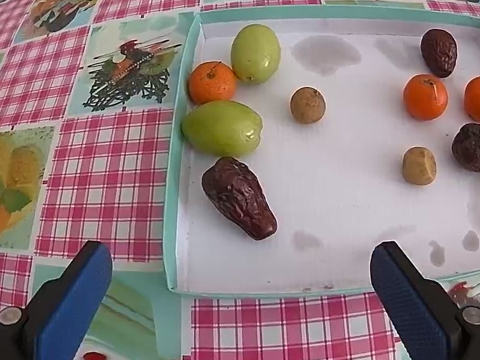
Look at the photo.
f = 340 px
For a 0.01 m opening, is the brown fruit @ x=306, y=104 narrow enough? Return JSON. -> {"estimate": false}
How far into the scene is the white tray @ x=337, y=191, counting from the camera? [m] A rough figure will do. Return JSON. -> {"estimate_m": 0.22}
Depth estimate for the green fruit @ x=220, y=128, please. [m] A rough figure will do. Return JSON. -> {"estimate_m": 0.22}
